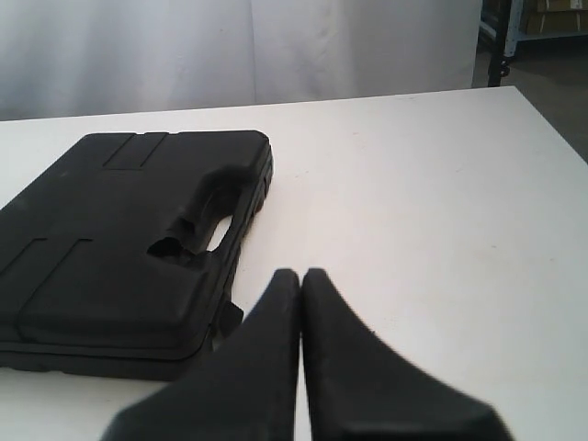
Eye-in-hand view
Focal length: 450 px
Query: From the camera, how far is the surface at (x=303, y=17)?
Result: About 770 mm
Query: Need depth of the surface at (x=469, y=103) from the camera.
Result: About 621 mm
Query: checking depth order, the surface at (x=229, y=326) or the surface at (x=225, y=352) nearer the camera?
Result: The surface at (x=225, y=352)
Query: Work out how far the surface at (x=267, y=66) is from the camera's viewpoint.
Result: About 808 mm
